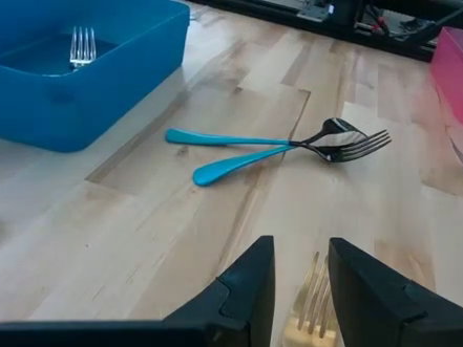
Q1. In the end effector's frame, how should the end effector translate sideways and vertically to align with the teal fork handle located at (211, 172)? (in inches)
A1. Left: 2.3 in; down: 0.9 in.

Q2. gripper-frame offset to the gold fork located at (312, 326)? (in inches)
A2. Right: 0.5 in; down: 3.1 in; forward: 2.2 in.

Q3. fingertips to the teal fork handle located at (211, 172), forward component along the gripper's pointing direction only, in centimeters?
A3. 16.6 cm.

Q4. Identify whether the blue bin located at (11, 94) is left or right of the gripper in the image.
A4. Left.

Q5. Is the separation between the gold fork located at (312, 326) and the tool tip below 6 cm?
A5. No.

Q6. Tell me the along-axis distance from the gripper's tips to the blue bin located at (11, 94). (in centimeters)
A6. 14.5 cm.

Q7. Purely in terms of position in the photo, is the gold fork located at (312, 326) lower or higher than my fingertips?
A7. Lower.

